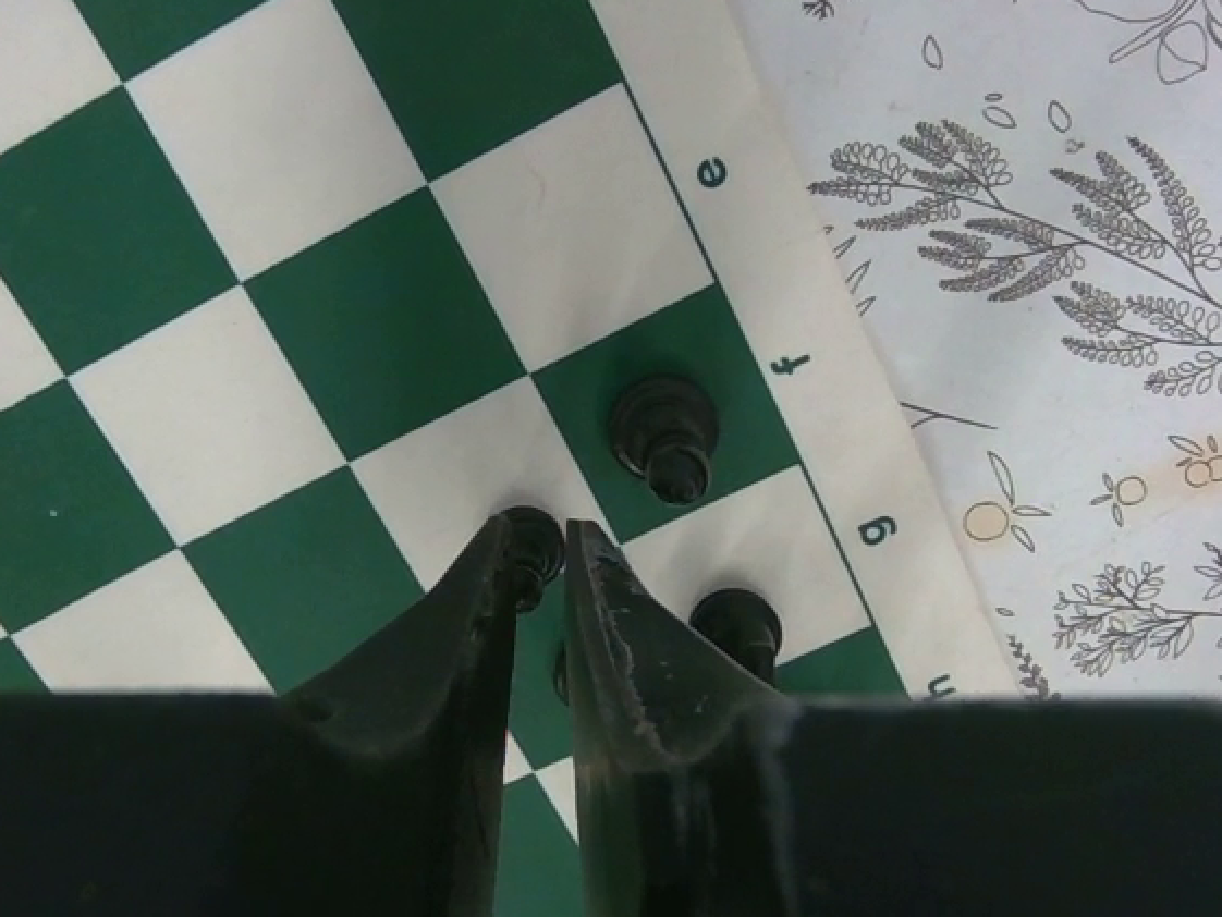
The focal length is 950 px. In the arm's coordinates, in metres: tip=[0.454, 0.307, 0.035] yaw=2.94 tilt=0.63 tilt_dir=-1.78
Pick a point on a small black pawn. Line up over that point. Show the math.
Small black pawn: pixel (663, 421)
Spot straight below the gripper: (542, 488)
Error right in the image ≈ 0.020 m
Error up in the image ≈ 0.015 m
Image right, in the arm's axes = (cos(yaw), sin(yaw)) = (cos(2.94), sin(2.94)) = (-0.980, 0.200)
Image up, in the arm's axes = (-sin(yaw), cos(yaw)) = (-0.200, -0.980)
Move = error right · image right + error up · image up = 0.020 · (-0.980, 0.200) + 0.015 · (-0.200, -0.980) = (-0.023, -0.011) m
Target = tip + move = (0.454, 0.307) + (-0.023, -0.011) = (0.431, 0.296) m
Length of the move = √((-0.023)² + (-0.011)²) = 0.025 m
Already lined up (within 0.02 m)? 0.025 ≥ 0.02, so no
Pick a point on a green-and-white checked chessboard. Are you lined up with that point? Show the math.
Green-and-white checked chessboard: pixel (188, 210)
Spot straight below the gripper: (542, 488)
Error right in the image ≈ -0.060 m
Error up in the image ≈ 0.051 m
Image right, in the arm's axes = (cos(yaw), sin(yaw)) = (cos(2.94), sin(2.94)) = (-0.980, 0.200)
Image up, in the arm's axes = (-sin(yaw), cos(yaw)) = (-0.200, -0.980)
Move = error right · image right + error up · image up = -0.060 · (-0.980, 0.200) + 0.051 · (-0.200, -0.980) = (0.049, -0.062) m
Target = tip + move = (0.454, 0.307) + (0.049, -0.062) = (0.503, 0.245) m
Length of the move = √(0.049² + (-0.062)²) = 0.079 m
Lined up (within 0.02 m)? 0.079 ≥ 0.02, so no
